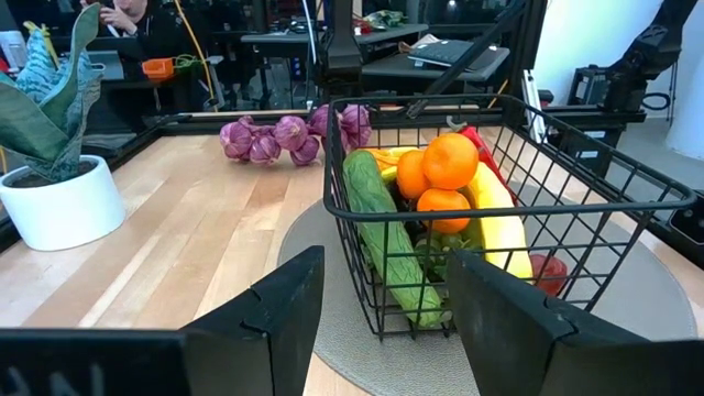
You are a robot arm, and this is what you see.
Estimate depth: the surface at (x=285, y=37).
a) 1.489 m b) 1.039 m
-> b
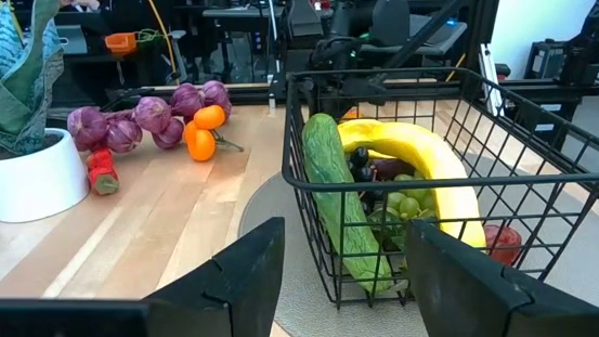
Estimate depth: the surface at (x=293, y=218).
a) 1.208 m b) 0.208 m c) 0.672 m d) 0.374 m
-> d
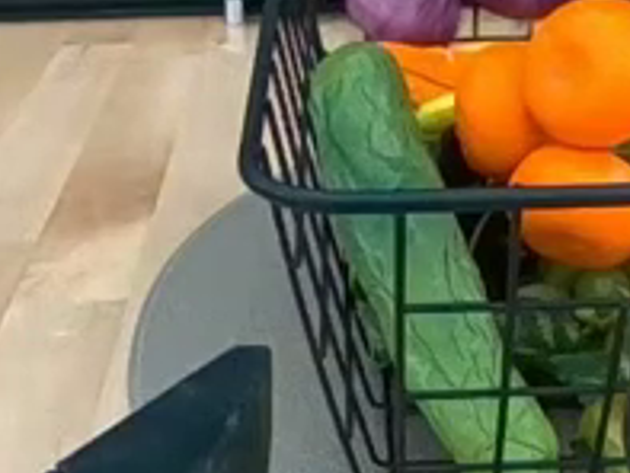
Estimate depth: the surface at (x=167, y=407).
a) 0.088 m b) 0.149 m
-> a
